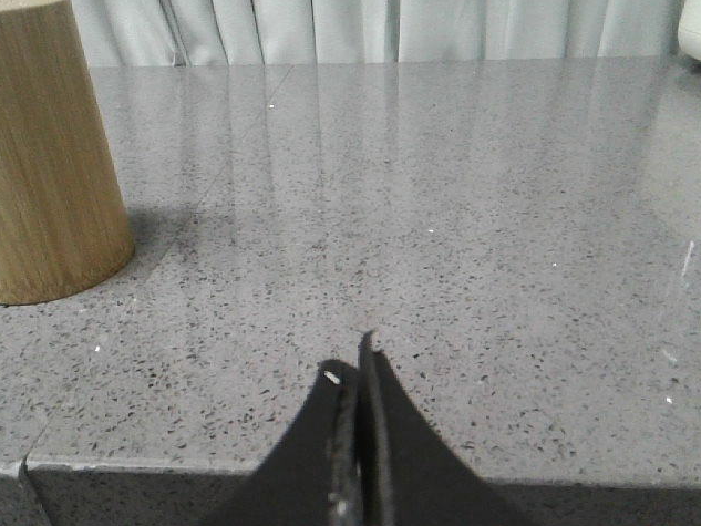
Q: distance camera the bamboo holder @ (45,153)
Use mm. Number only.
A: 237
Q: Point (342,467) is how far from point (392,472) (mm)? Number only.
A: 8
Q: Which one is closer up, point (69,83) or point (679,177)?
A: point (69,83)
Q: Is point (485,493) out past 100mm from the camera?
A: Nope.
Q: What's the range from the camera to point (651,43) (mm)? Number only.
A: 694
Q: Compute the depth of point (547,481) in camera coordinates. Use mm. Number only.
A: 175
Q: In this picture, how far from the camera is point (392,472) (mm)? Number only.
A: 73
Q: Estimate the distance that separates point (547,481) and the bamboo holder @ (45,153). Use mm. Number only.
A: 235
